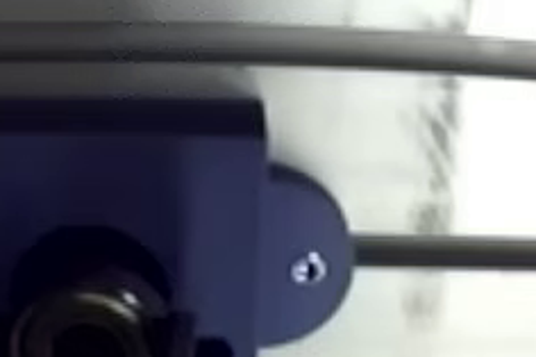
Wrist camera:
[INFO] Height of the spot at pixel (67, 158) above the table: 2.5 cm
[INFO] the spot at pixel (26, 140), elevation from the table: 2.5 cm
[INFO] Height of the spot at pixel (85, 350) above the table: 3.8 cm
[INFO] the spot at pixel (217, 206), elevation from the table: 2.5 cm
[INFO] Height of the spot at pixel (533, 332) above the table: 0.0 cm
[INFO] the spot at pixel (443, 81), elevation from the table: 0.0 cm
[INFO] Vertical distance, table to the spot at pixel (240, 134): 2.4 cm
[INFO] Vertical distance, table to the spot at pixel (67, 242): 2.9 cm
